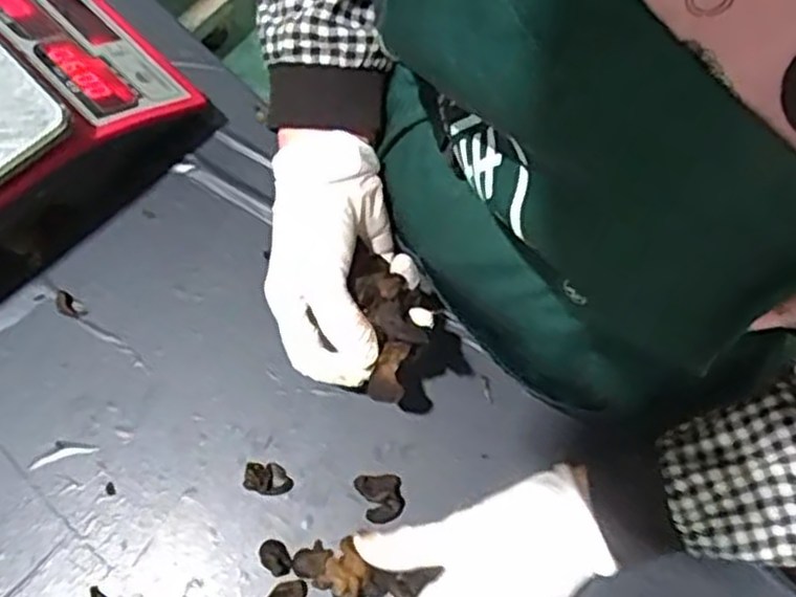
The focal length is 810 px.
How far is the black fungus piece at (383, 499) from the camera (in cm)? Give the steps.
Opposite edges: (353, 483), (401, 483)
Actual span: about 3.0 cm
Apparent span = 401 - 353 = 48 px
Depth = focal length * actual span / apparent span = 810 * 3.0 / 48 = 50.6 cm
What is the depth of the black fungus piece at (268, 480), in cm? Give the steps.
Opposite edges: (242, 482), (293, 483)
Actual span: about 3.2 cm
Apparent span = sqrt((293 - 242)^2 + (483 - 482)^2) = 51 px
Depth = focal length * actual span / apparent span = 810 * 3.2 / 51 = 50.8 cm
